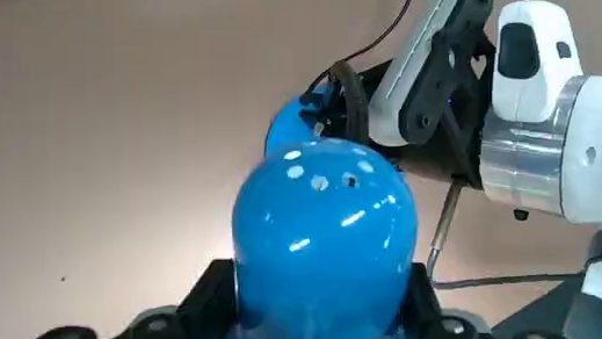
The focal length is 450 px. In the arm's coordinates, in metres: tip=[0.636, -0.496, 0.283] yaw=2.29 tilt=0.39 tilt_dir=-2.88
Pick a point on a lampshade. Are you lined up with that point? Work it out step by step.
Lampshade: at (321, 260)
Where the gripper would land: (321, 280)
Offset right in the image ≈ -0.004 m
Offset up in the image ≈ 0.009 m
Image right, in the arm's axes = (cos(yaw), sin(yaw)) = (cos(2.29), sin(2.29)) = (-0.659, 0.752)
Image up, in the arm's axes = (-sin(yaw), cos(yaw)) = (-0.752, -0.659)
Move = offset right · image right + offset up · image up = -0.004 · (-0.659, 0.752) + 0.009 · (-0.752, -0.659) = (-0.004, -0.009) m
Goal = tip + move = (0.636, -0.496) + (-0.004, -0.009) = (0.632, -0.505) m
Distance to move = √((-0.004)² + (-0.009)²) = 0.010 m
Lined up (within 0.02 m)? 0.010 < 0.02, so yes
